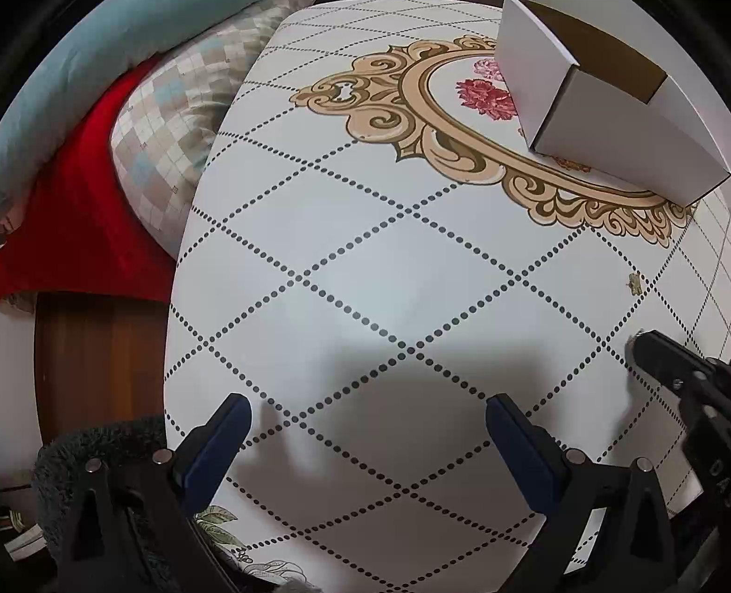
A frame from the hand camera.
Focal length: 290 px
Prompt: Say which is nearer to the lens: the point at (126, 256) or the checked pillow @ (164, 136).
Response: the checked pillow @ (164, 136)

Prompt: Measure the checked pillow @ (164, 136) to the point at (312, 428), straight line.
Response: roughly 251 mm

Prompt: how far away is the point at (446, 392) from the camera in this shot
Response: roughly 117 mm

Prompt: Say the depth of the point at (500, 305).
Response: roughly 122 mm

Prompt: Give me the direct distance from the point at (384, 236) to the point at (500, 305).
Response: roughly 63 mm

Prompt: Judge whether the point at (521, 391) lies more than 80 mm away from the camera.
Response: yes

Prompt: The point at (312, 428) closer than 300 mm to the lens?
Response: yes

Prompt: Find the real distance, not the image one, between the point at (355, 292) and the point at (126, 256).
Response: roughly 304 mm

